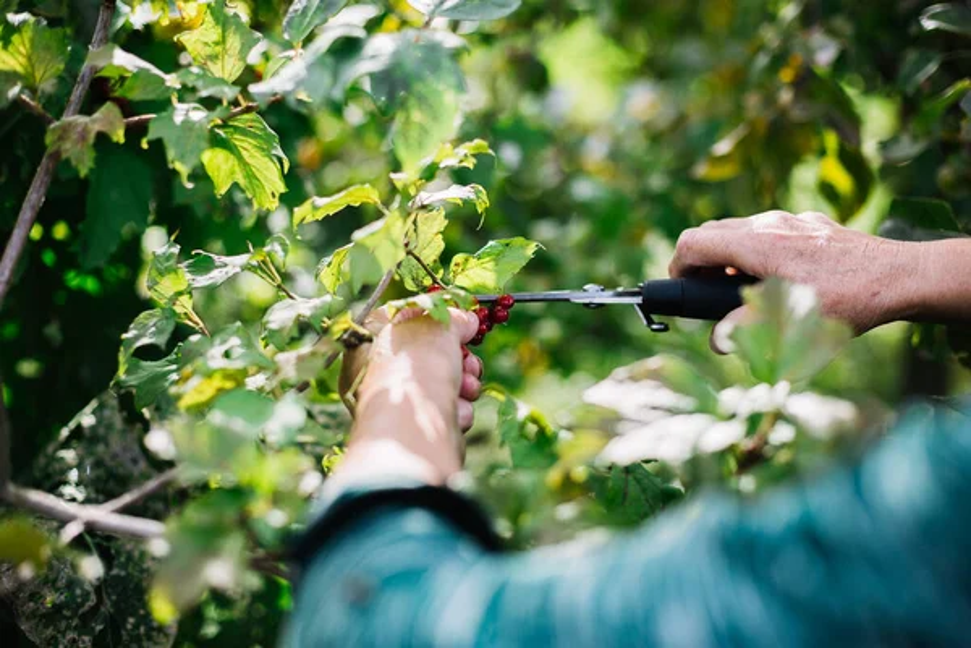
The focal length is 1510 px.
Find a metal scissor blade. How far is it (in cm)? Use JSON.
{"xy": [573, 297], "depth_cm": 82.7}
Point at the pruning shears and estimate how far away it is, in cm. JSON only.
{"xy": [654, 297], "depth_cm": 85.4}
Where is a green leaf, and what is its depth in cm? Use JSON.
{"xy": [415, 91], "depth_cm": 67.1}
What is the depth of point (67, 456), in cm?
91.5
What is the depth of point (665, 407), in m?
0.706
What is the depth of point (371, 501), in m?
0.614
